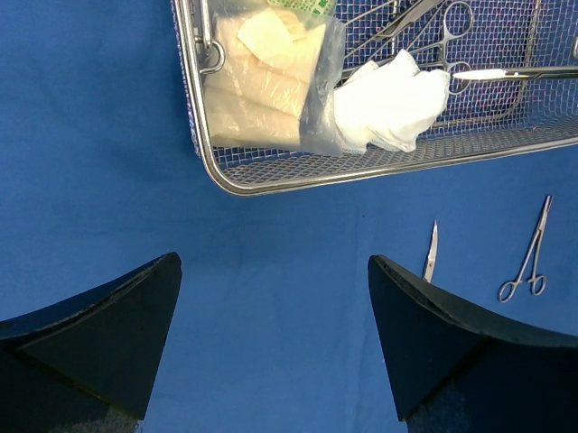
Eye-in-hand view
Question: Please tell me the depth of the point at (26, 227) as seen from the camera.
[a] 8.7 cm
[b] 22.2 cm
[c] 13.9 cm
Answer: [b] 22.2 cm

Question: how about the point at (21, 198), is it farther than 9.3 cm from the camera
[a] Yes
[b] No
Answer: [a] Yes

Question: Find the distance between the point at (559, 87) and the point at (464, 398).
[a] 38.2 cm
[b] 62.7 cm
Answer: [a] 38.2 cm

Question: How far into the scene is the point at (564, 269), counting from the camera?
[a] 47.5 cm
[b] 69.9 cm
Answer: [a] 47.5 cm

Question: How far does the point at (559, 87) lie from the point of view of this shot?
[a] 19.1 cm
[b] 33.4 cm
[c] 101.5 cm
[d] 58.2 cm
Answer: [b] 33.4 cm

